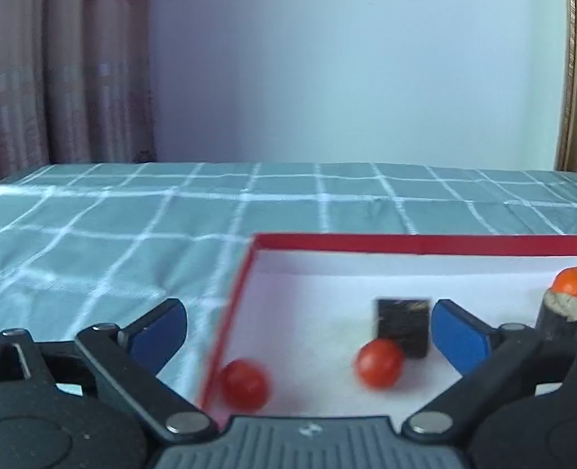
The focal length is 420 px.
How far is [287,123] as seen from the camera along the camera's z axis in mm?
1165

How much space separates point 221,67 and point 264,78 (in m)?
0.137

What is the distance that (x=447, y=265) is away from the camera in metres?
0.314

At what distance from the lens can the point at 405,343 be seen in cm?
21.9

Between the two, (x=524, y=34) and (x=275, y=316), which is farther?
(x=524, y=34)

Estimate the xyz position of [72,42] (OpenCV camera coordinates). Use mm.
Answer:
(-530, -451, 825)

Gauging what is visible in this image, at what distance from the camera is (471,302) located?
28.1 cm

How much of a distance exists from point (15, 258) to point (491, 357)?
0.387m

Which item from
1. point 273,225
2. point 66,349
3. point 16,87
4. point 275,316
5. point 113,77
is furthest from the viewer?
point 113,77

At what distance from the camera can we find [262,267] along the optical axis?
31.8cm

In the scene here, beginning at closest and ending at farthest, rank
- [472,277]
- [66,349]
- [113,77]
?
[66,349] → [472,277] → [113,77]

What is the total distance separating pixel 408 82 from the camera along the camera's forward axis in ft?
3.370

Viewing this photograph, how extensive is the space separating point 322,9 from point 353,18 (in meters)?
0.088

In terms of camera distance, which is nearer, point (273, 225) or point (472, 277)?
point (472, 277)

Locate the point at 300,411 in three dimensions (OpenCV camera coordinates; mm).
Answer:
(5, 91, 199)

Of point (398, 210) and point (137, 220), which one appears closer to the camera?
point (137, 220)

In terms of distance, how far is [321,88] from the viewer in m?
1.099

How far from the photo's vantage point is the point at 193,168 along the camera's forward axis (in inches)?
23.87

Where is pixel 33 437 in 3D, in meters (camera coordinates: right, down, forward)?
(-0.042, 0.034, 0.052)

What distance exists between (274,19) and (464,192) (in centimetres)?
81.2

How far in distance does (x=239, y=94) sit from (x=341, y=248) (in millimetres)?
966

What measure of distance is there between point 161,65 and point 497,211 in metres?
1.107

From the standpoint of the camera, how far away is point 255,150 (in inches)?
48.15
